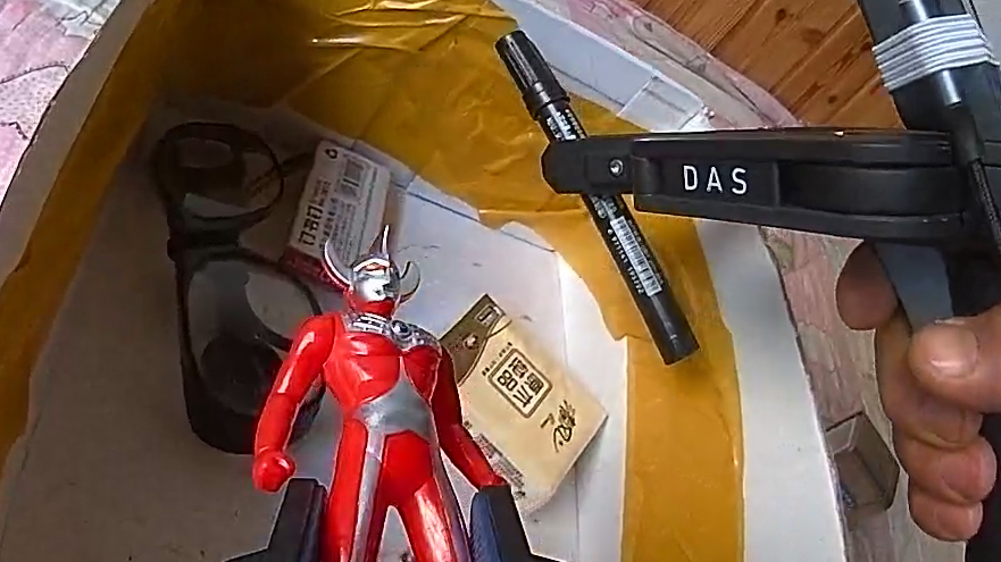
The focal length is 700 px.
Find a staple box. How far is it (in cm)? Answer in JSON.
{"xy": [336, 211], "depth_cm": 29.3}
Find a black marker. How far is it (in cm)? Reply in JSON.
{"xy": [598, 200], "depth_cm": 22.5}
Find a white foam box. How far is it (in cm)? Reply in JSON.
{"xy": [81, 98], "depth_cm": 14.9}
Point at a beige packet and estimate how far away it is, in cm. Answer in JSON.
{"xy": [530, 416], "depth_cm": 26.9}
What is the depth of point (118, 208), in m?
0.256
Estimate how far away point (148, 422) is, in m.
0.224
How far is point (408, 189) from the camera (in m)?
0.339
